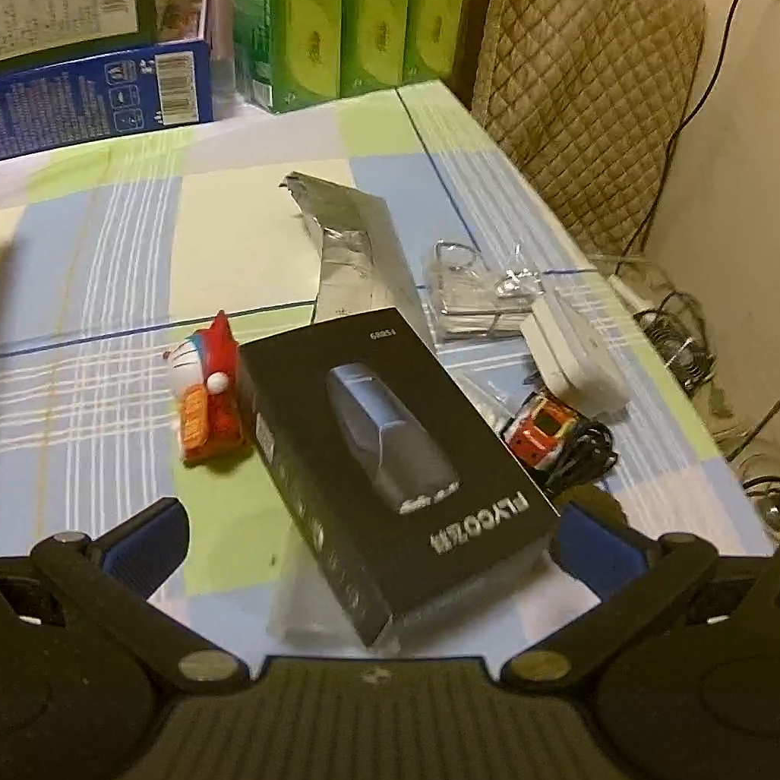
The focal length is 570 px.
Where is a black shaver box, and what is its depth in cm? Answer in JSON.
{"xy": [392, 484], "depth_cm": 20.0}
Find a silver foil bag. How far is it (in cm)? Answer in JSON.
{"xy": [352, 241], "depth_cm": 32.2}
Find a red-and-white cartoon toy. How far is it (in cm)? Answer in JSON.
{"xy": [207, 395], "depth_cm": 26.4}
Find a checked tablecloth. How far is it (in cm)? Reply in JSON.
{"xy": [88, 355], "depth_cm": 32.4}
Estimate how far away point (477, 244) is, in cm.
42.3
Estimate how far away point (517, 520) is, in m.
0.199
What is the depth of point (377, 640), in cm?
18.5
